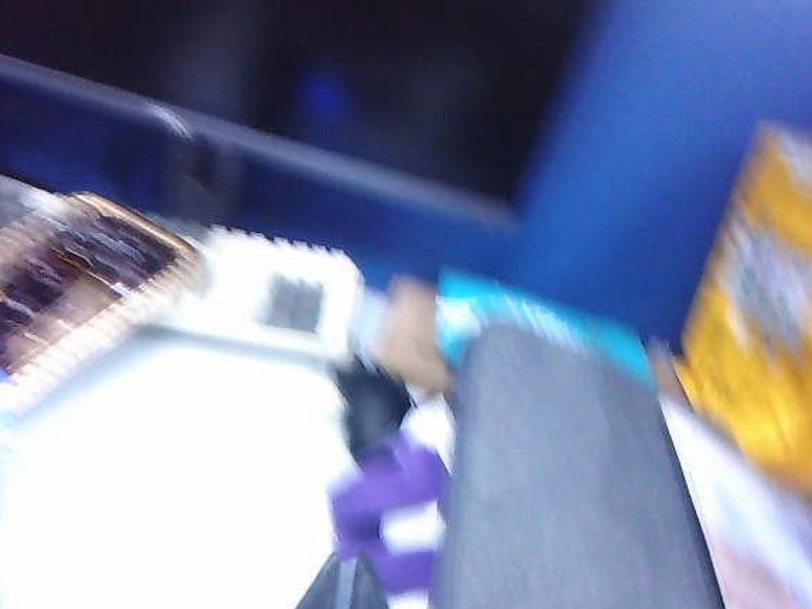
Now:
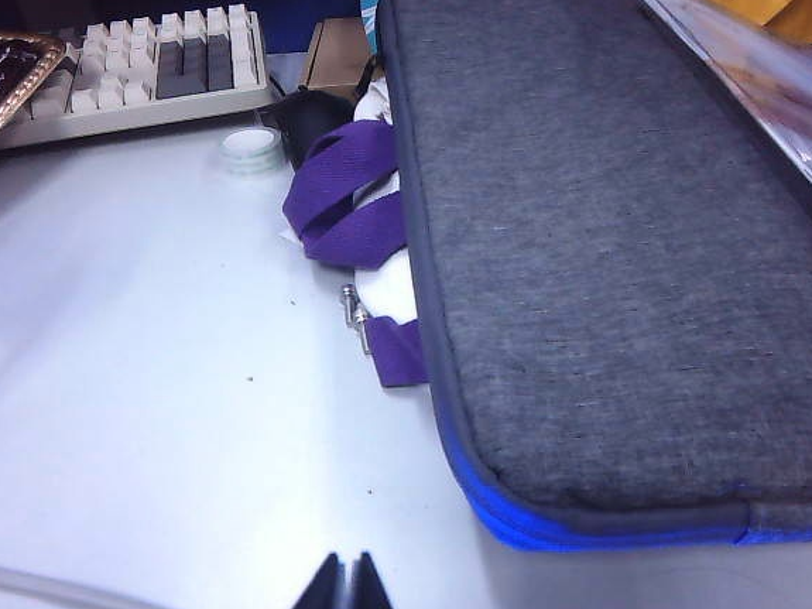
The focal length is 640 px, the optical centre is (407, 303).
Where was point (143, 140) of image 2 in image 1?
[225, 348]
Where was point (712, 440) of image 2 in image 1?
out of view
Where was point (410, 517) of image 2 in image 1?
out of view
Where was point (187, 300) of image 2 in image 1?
[225, 558]
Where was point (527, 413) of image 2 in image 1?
out of view
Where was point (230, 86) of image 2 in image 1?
[316, 336]
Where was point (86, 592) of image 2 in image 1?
out of view
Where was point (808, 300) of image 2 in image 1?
out of view
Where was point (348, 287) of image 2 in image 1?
hidden
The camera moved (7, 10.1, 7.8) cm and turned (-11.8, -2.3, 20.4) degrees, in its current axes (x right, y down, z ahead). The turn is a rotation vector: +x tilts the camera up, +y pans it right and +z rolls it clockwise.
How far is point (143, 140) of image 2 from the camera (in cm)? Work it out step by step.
In image 1: (225, 348)
Lens distortion: small
Corrected for the turn = (225, 348) rotated by (11.8, 2.3, -20.4) degrees = (256, 274)
Shift in y = 274 - 140 = 134 px
Pixels from centre = 274 - 303 = -29 px
Depth = (focal length × move down - pixels from centre × move ahead) / shift = (640 × 10.1 - (-29) × 7.8) / 134 = (6464 - (-226.2)) / 134 = 6690.2 / 134 = 49.9 cm
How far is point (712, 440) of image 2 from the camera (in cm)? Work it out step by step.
In image 1: out of view, so can't triangulate
Estimated depth ≈ 17.8 cm
